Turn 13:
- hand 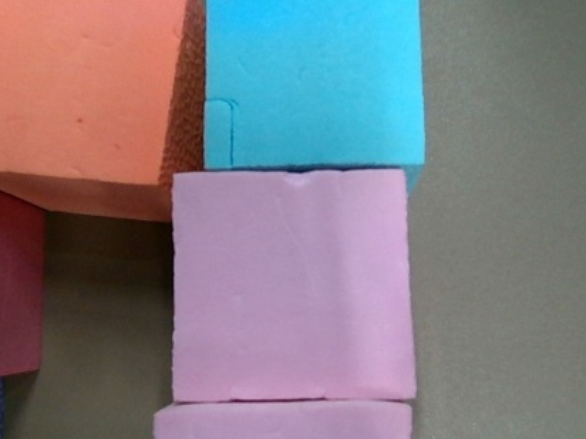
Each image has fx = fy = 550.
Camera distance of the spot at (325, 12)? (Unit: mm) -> around 155 mm
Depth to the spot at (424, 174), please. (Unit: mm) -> around 204 mm
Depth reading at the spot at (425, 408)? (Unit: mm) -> around 187 mm
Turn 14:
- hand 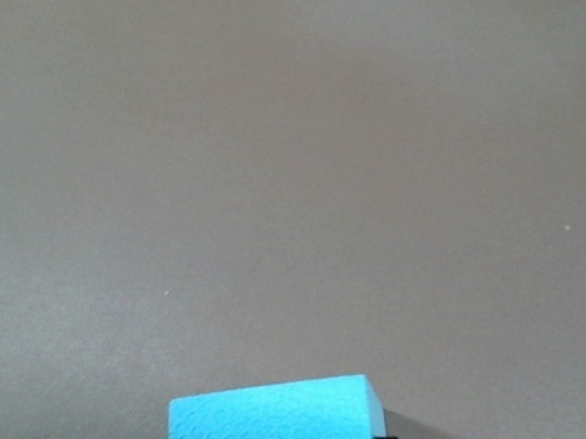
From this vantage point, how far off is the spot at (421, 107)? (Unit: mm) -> around 262 mm
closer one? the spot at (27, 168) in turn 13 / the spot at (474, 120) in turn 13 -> the spot at (27, 168) in turn 13
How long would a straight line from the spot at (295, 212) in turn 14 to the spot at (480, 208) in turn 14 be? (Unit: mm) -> around 81 mm
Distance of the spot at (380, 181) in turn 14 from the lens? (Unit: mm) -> around 249 mm
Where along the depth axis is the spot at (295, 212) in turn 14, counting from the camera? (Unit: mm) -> around 251 mm
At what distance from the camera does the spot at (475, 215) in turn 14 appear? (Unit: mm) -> around 232 mm
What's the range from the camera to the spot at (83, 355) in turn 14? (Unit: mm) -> around 240 mm
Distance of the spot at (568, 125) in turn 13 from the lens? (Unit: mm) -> around 204 mm
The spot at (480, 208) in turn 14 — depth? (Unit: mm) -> around 233 mm
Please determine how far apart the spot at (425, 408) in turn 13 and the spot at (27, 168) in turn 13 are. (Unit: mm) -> around 147 mm
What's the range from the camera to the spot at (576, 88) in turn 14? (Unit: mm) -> around 250 mm
